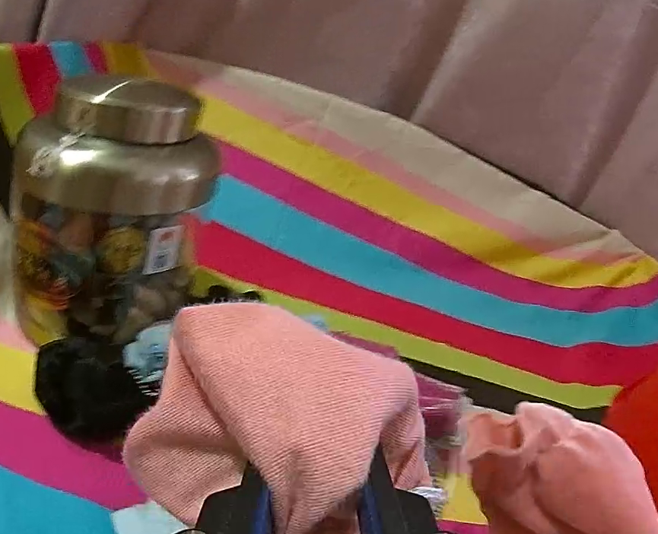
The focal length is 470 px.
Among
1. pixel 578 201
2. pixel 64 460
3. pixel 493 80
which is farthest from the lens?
pixel 578 201

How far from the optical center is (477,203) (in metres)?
0.593

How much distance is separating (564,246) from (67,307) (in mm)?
622

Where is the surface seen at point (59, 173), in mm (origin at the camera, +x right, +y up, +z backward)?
(-139, 53, -213)

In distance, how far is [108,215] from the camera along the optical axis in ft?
0.756

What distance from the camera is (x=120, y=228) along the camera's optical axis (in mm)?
237

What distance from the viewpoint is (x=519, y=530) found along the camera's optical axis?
161mm

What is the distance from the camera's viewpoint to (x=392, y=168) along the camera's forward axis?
1.878 ft

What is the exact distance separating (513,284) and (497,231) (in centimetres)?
7.4

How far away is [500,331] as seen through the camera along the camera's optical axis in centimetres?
53.6

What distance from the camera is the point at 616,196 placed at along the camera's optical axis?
609 mm

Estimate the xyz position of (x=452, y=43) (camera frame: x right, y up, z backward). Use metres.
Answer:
(0.154, 0.284, -0.531)

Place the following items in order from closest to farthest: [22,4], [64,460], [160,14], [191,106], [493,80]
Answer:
1. [64,460]
2. [191,106]
3. [22,4]
4. [160,14]
5. [493,80]

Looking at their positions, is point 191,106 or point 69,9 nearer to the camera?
point 191,106

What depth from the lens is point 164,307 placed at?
0.293 meters

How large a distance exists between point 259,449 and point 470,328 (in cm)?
45.2

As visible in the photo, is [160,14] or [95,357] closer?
[95,357]

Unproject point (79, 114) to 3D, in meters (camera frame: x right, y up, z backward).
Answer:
(-0.132, 0.086, -0.219)

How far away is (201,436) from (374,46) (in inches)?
21.03

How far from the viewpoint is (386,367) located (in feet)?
0.381

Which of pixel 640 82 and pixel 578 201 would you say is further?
pixel 578 201

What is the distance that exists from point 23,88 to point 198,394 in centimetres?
36.8

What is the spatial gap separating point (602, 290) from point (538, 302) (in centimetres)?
11.6
